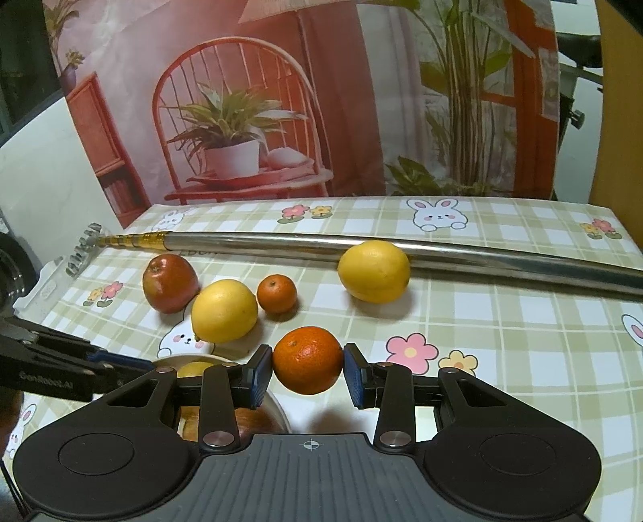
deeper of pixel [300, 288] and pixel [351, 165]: Pixel [351, 165]
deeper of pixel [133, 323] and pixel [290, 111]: Pixel [290, 111]
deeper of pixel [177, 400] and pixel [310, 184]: Pixel [310, 184]
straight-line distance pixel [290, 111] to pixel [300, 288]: 16.6 inches
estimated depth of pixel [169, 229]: 19.4 inches
